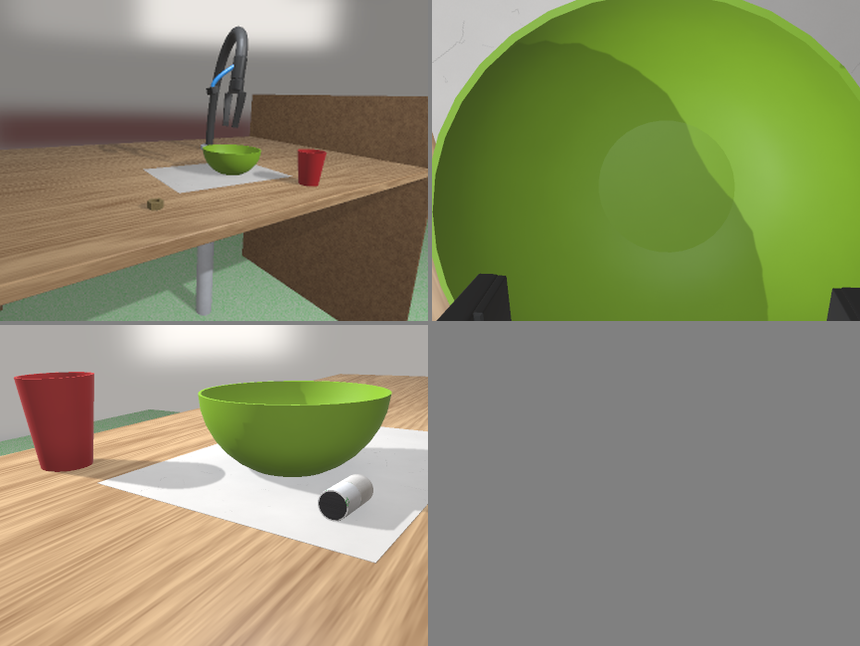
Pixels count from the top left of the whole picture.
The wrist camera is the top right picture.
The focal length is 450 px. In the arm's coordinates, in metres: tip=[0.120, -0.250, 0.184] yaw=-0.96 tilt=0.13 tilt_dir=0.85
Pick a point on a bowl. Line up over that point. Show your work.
Bowl: at (664, 174)
Where the gripper would land: (679, 175)
Offset right in the image ~ -0.009 m
Offset up in the image ~ 0.000 m
Image right, in the arm's axes = (cos(yaw), sin(yaw)) = (cos(-0.96), sin(-0.96)) = (0.574, -0.819)
Image up, in the arm's axes = (-sin(yaw), cos(yaw)) = (0.819, 0.574)
Move = offset right * image right + offset up * image up = -0.009 * (0.574, -0.819) + 0.000 * (0.819, 0.574) = (-0.005, 0.007) m
Target = tip + move = (0.120, -0.250) + (-0.005, 0.007) = (0.115, -0.243) m
Distance to move = sqrt((-0.005)**2 + 0.007**2) = 0.009 m
Lined up before moving (within 0.02 m)? 0.009 < 0.02, so yes
